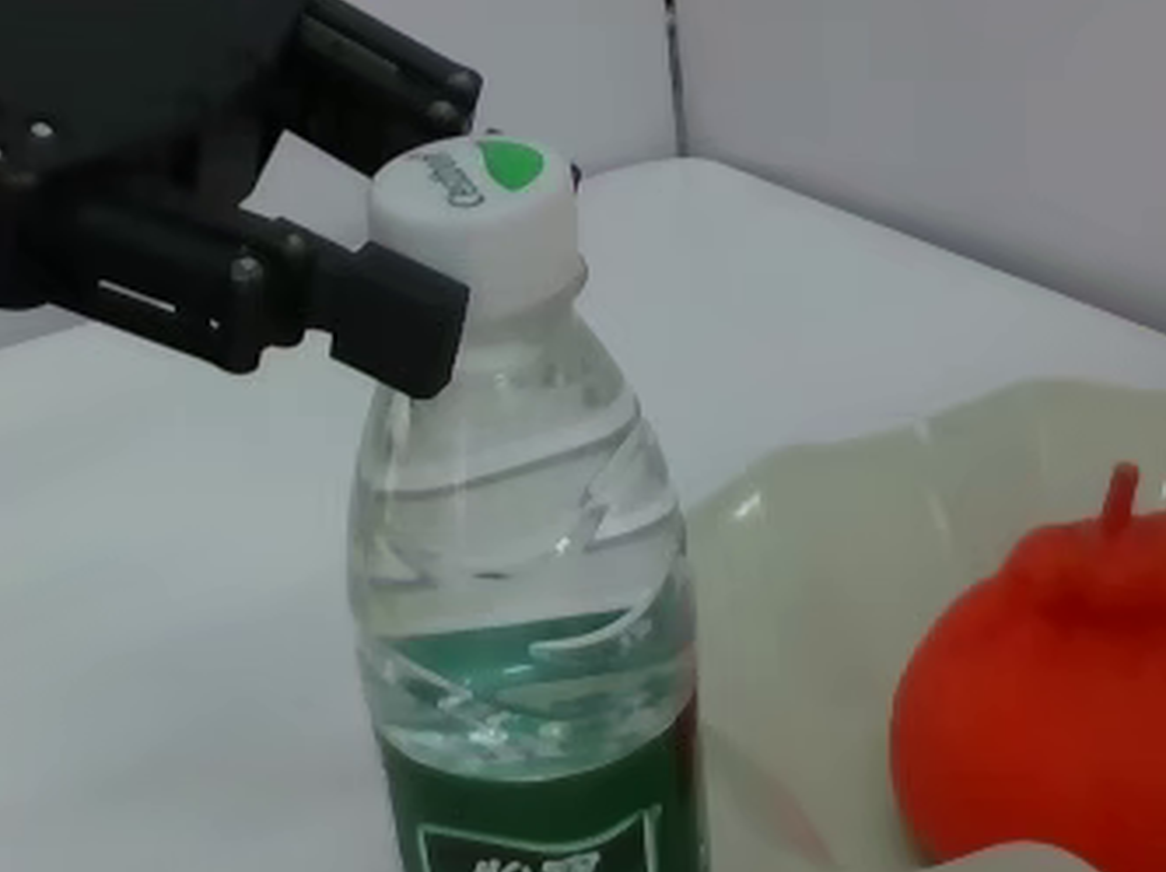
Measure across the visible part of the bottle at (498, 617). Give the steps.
Actual size ≈ 6.0 cm
Edges: (359, 633), (690, 596)
Apparent size = √((690 - 359)² + (633 - 596)²) = 333 px
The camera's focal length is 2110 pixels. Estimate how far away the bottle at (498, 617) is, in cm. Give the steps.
Distance from the camera = focal length · actual size / apparent size = 2110 · 6.0 / 333 = 38.0 cm
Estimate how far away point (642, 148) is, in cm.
93.5
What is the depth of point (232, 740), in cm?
56.2
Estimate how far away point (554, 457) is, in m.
0.364
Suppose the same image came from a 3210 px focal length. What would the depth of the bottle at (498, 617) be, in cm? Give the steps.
Distance from the camera = focal length · actual size / apparent size = 3210 · 6.0 / 333 = 57.8 cm
